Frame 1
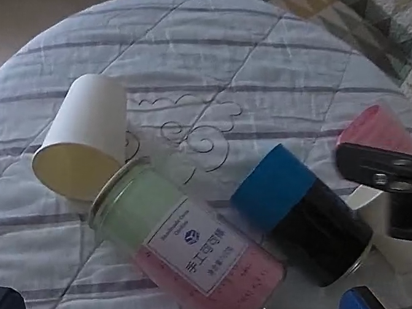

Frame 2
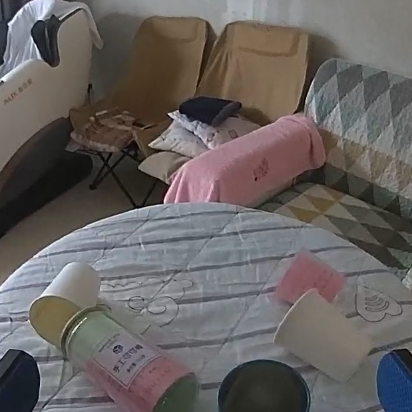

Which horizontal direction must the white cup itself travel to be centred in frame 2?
left
